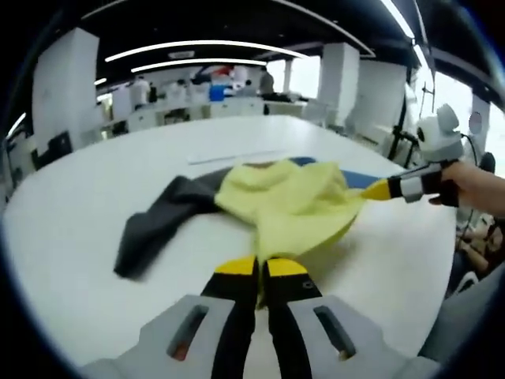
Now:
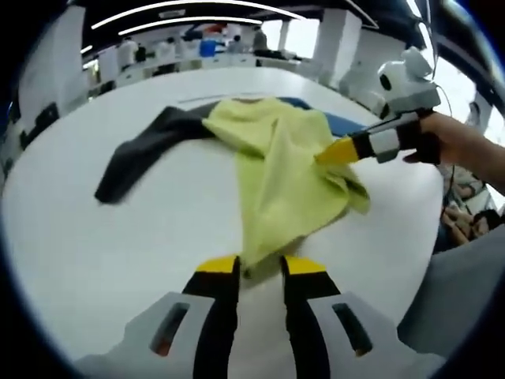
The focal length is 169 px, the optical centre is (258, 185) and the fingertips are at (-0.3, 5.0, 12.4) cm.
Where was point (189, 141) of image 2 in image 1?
[202, 216]
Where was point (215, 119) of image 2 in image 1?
[226, 191]
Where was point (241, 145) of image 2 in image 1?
[255, 222]
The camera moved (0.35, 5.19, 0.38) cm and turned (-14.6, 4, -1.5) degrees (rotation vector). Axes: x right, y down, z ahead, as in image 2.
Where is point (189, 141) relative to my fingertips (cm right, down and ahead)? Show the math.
Match in image 1: (202, 216)
Lens distortion: too large to triangulate
Depth ≈ 23.8 cm
Right of the camera ≈ -10.7 cm
Down from the camera ≈ -6.8 cm
From the fingertips = (right, down, depth) - fingertips = (-10.7, -6.8, 23.8) - (-0.3, 5.0, 12.4) = (-10.4, -11.8, 11.4) cm
Would closing now pinch that exact spot? no
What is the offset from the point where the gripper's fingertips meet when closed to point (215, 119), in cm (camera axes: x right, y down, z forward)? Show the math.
Match in image 1: (226, 191)
Lens distortion: too large to triangulate
Depth ≈ 28.0 cm
Right of the camera ≈ -7.9 cm
Down from the camera ≈ -12.0 cm
From the fingertips = (right, down, depth) - fingertips = (-7.9, -12.0, 28.0) - (-0.3, 5.0, 12.4) = (-7.6, -17.0, 15.6) cm
Would closing now pinch that exact spot? no
